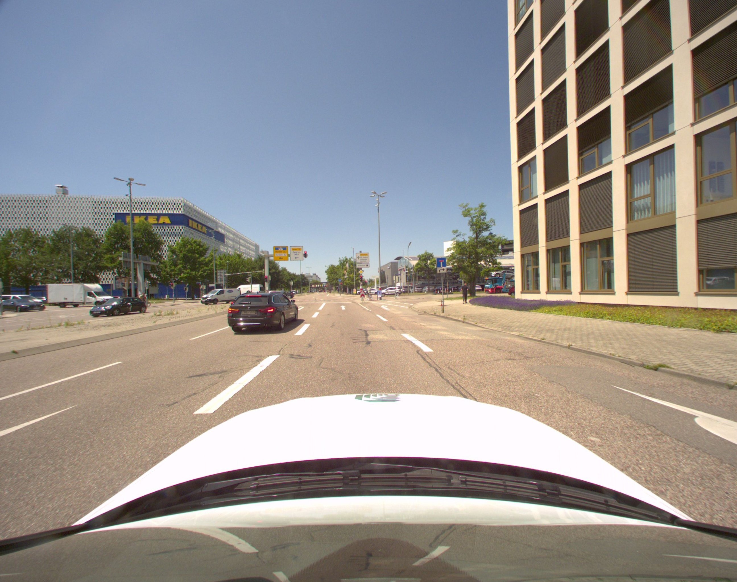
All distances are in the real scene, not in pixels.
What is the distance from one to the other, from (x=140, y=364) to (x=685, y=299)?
19.5m

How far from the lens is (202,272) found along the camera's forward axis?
218 feet

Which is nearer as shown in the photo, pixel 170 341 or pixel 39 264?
pixel 170 341

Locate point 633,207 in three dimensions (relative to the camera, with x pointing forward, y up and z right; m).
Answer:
(14.24, 4.16, 13.40)

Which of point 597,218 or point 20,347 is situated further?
point 597,218

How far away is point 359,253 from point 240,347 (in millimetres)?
28272

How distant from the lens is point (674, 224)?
1225 centimetres

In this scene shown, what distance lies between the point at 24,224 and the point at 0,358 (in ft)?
361

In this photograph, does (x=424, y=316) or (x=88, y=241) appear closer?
(x=424, y=316)

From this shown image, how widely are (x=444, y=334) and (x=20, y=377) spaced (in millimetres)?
10131

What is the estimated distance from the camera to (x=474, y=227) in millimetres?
33211

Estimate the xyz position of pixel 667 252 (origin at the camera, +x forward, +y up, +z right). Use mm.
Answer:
(12611, 1681, 13451)

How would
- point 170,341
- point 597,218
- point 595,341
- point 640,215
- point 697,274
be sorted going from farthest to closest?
point 597,218
point 640,215
point 697,274
point 170,341
point 595,341

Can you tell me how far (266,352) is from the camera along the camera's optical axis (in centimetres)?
684

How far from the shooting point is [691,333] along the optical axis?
7712 millimetres

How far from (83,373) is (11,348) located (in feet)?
15.8

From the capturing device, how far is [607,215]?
1528 cm

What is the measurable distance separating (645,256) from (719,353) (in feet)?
33.8

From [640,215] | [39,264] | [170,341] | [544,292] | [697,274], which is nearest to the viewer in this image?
[170,341]

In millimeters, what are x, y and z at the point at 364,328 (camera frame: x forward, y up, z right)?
(10859, -1533, -350)

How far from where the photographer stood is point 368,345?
24.4 feet

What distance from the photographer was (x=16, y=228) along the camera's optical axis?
74.0 m

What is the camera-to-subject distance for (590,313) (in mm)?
11966
